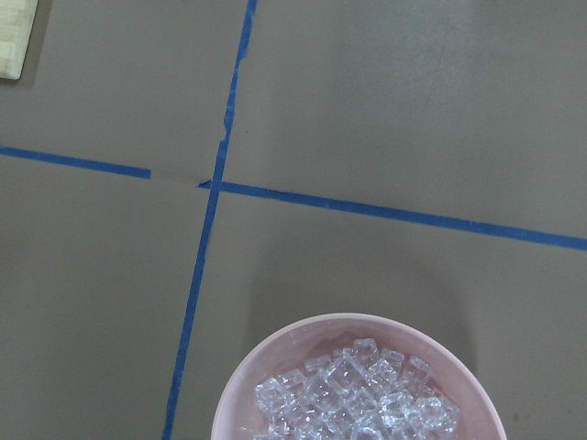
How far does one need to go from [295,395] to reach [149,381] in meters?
0.162

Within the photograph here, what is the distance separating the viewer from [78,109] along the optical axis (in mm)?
461

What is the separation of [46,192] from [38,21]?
199 mm

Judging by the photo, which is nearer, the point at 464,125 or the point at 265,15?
the point at 464,125

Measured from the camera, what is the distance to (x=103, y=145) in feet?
1.482

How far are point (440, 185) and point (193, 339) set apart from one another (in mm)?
276

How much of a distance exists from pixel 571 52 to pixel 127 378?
0.517 meters

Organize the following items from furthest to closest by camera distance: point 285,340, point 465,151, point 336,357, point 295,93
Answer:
point 295,93
point 465,151
point 336,357
point 285,340

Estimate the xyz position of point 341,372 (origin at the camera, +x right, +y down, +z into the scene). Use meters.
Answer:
(0.039, 0.127, 0.350)

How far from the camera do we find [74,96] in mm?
463

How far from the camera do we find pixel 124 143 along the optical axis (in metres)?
0.447

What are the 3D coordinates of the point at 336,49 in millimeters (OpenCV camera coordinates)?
(40, -164, 411)

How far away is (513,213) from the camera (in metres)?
0.371

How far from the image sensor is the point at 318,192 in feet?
1.325

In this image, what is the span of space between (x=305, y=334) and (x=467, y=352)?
0.147m

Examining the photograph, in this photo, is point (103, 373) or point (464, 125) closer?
point (464, 125)

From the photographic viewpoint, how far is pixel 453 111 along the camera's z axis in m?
0.387

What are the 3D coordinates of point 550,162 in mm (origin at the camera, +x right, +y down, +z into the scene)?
(223, -49, 368)

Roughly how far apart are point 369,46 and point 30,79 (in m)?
0.375

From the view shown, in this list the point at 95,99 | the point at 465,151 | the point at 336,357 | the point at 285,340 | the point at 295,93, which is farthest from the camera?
the point at 95,99

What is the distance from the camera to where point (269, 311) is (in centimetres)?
40.4

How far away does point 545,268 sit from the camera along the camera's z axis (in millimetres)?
363
